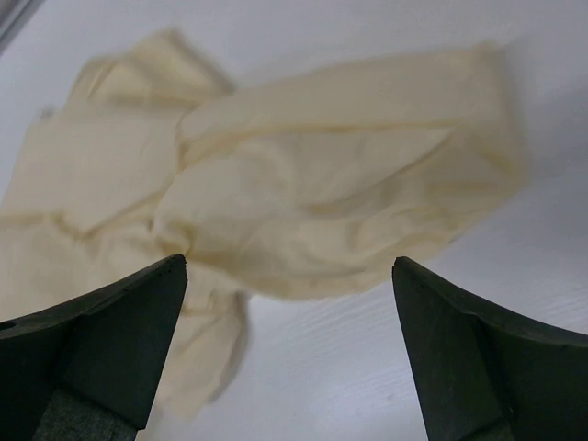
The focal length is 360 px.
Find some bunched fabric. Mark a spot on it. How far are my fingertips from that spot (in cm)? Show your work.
Where the fingertips would meet: at (288, 264), depth ≈ 14.9 cm
Bunched fabric: at (303, 202), depth ≈ 33.8 cm
Ahead = object depth - fingertip depth = 33.8 - 14.9 = 18.9 cm
Right of the fingertips ≈ 0.7 cm
Down from the fingertips ≈ -3.3 cm
Distance = √(ahead² + right² + down²) = √(18.9² + 0.7² + (-3.3)²) = 19.2 cm
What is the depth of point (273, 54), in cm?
34.2
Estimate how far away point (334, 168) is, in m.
0.329
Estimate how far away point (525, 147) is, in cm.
27.8
